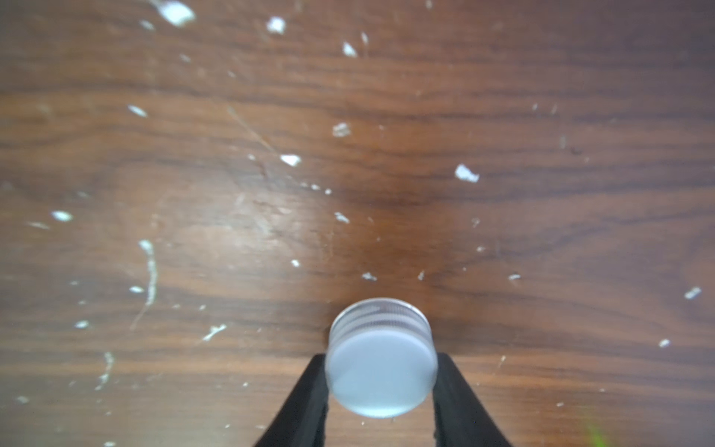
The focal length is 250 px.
What's the depth of the white ribbed bottle cap at x=381, y=363 in this frame in metres?

About 0.085 metres.

depth of the point at x=156, y=208
Report lengths in metres.

About 0.076 metres.

Tell me how far into the scene the point at x=327, y=333 sits, measured from the camera. Report lengths in metres.

About 0.099 metres.

Along the camera's depth axis, how much farther is the point at x=146, y=417 than the point at x=230, y=214 in metres?

About 0.038 metres.

The point at x=470, y=154 is how far from the camera in metres?

About 0.073 metres.

Please estimate how far the white ribbed bottle cap at x=381, y=363 lies from the point at x=470, y=154. Report lengths in metres.

About 0.069 metres.

Let me know the depth of the point at x=186, y=223. Report lengths in metres.

About 0.078 metres.

